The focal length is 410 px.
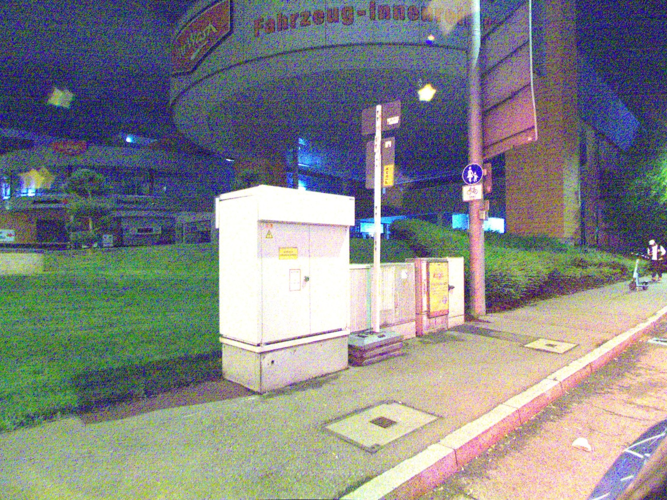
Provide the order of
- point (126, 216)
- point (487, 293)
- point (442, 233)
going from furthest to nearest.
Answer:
point (126, 216), point (442, 233), point (487, 293)

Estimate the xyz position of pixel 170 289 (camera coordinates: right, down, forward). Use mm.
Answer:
(-2859, 666, 7072)

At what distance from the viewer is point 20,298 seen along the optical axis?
524 cm

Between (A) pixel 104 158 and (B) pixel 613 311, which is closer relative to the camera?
(B) pixel 613 311

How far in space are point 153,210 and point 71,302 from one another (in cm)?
5658

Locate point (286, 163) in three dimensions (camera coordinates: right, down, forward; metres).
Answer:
(-5.40, -9.40, 46.66)

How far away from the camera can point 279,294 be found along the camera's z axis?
13.1ft

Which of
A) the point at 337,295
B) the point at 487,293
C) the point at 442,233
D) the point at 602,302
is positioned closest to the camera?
the point at 337,295

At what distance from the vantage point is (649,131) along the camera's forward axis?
31.3 metres

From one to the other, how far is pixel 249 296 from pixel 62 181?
10.7 meters

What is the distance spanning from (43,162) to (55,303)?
2016 inches

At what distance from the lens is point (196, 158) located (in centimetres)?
5101

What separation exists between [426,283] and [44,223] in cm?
6338

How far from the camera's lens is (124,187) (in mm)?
57394

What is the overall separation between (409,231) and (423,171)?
134 feet

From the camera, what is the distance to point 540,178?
25.6 metres

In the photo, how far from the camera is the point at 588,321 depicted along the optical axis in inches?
311

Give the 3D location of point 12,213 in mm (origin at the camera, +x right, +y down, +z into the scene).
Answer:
(-42431, -4675, 51859)

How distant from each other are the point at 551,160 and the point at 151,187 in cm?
4117

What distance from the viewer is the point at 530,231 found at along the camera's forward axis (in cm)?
2599

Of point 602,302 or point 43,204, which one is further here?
point 43,204

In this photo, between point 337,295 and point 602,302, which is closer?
point 337,295

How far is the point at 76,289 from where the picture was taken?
5997 millimetres
